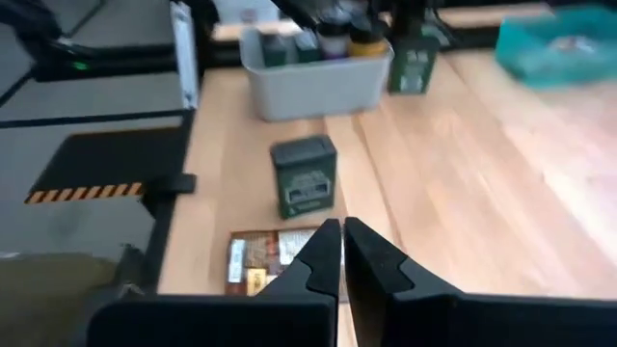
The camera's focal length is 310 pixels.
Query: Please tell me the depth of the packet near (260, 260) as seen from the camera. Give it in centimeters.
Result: 27.6 cm
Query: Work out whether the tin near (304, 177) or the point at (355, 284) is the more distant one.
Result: the tin near (304, 177)
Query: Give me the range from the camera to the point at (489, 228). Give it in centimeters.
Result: 31.3 cm
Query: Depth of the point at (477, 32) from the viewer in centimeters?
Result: 58.5 cm
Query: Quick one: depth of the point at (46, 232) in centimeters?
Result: 124.9 cm
